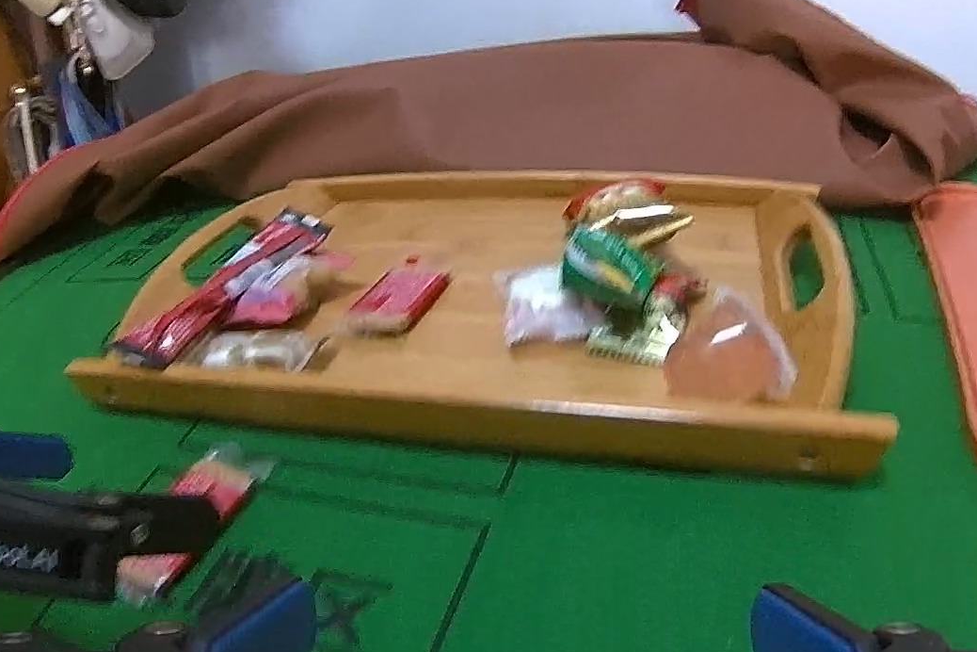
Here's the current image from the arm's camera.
(1) Which side of the image centre has room free of the wooden tray at [804, 436], left or right?
Solution: Left
(2) Is a rightward sweep from the image centre the one that risks meeting the wooden tray at [804, 436]?
Solution: Yes
